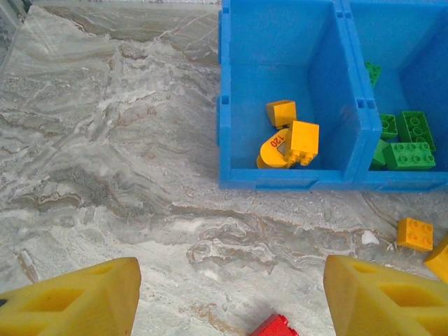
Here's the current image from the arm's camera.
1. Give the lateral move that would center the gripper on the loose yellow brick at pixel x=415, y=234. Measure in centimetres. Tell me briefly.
22.2 centimetres to the right.
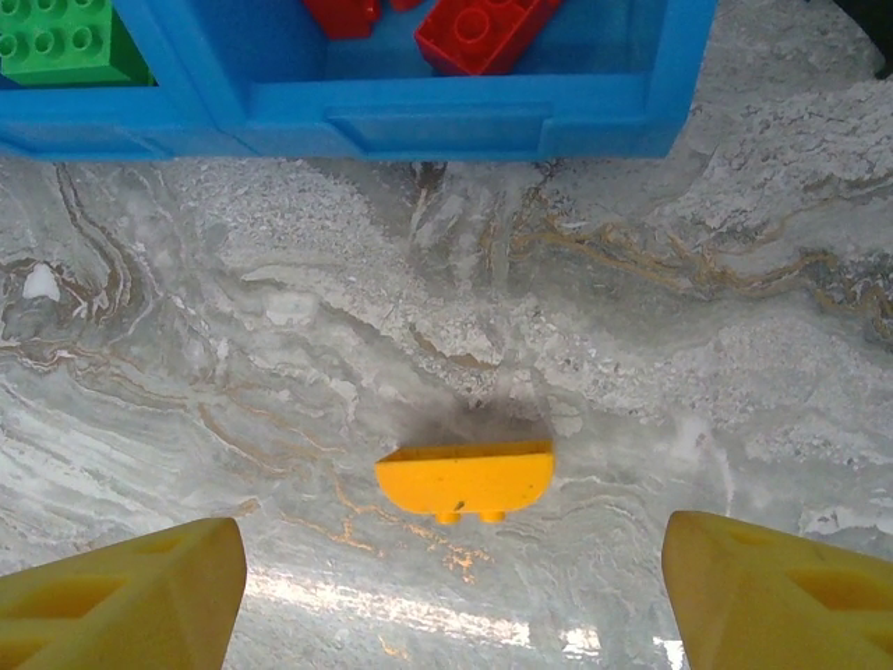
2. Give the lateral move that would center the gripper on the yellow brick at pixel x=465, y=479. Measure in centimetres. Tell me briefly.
0.5 centimetres to the right.
